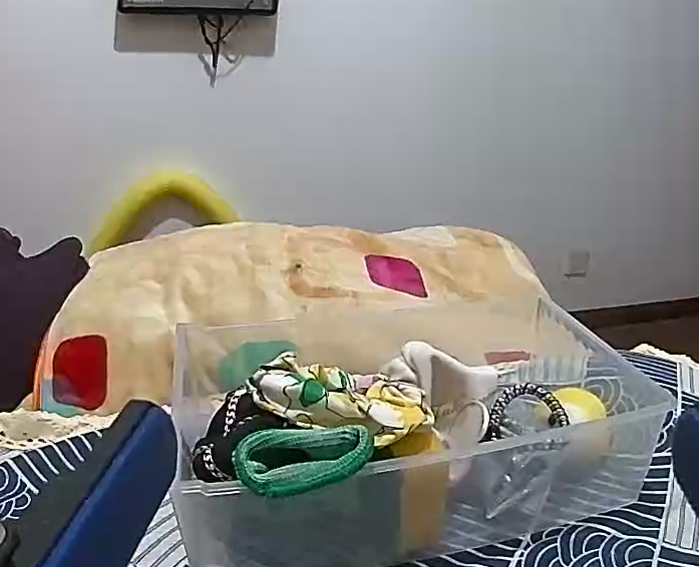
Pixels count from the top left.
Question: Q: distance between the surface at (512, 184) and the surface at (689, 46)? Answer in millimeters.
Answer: 829mm

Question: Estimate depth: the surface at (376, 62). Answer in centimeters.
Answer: 156.4cm

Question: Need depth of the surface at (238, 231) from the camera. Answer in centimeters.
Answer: 90.1cm

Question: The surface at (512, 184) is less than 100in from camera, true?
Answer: yep

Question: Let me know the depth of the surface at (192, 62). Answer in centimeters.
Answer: 145.6cm

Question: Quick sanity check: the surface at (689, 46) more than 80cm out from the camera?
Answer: yep

